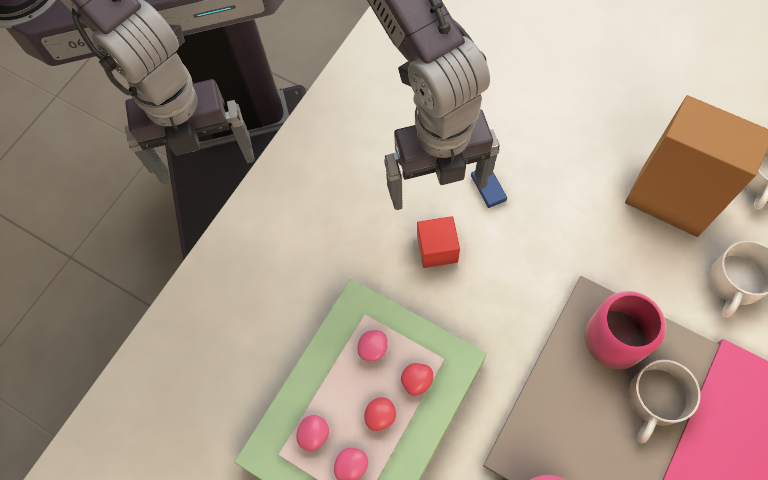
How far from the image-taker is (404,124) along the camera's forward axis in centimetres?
127.6

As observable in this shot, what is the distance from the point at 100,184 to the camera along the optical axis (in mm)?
2081

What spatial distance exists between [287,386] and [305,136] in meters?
0.467

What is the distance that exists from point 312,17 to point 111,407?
155.1 cm

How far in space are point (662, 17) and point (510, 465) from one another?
0.886 m

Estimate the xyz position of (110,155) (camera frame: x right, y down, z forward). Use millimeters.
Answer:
(-823, -254, 2118)

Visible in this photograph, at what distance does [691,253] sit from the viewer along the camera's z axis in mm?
1156

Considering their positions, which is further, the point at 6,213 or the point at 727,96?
the point at 6,213

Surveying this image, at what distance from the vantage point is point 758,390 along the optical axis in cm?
104.7

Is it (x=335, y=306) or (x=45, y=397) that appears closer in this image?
(x=335, y=306)

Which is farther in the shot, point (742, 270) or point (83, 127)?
point (83, 127)

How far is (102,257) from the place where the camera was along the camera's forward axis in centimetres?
199.0

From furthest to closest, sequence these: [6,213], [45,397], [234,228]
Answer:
[6,213] > [45,397] > [234,228]

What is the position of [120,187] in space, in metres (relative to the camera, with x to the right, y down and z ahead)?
(-0.777, -0.155, 2.074)

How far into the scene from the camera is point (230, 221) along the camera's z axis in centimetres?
121.7

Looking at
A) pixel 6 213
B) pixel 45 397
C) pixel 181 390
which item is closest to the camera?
pixel 181 390

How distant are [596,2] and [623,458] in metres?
0.850

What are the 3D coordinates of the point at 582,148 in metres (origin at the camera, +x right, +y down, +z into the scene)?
(0.350, -0.161, 1.240)

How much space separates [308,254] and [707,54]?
823 millimetres

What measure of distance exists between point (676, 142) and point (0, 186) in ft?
6.251

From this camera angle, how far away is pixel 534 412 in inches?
41.53

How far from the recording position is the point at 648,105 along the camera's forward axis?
1.268 meters

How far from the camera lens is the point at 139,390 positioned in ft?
3.643
